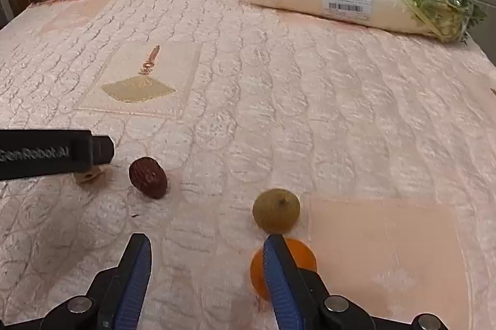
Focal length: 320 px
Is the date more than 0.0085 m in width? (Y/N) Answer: Y
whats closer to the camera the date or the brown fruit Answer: the brown fruit
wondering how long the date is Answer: 0.030 m
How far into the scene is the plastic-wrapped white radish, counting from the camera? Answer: 0.308 m
